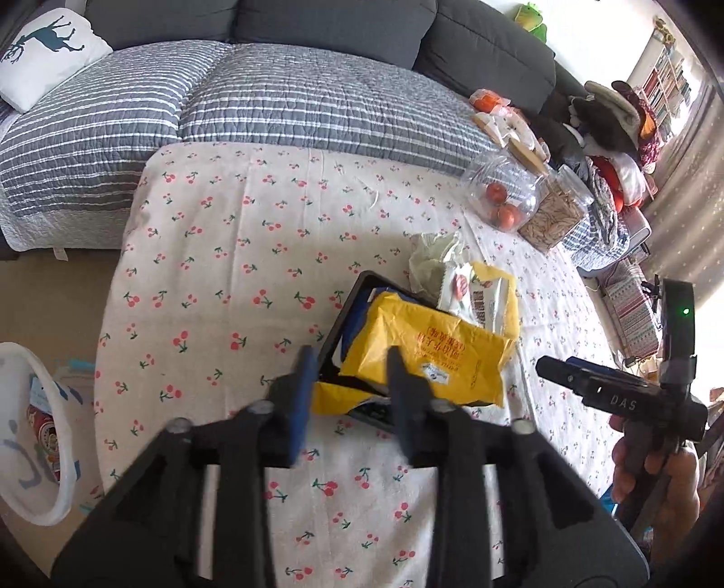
yellow snack wrapper visible: Y.
point (260, 439) distance from lens: 6.5 cm.
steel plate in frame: N.
spatial distance point (457, 295) to point (405, 176): 23.7 cm.
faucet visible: N.
black tray position in the image: (344, 312)
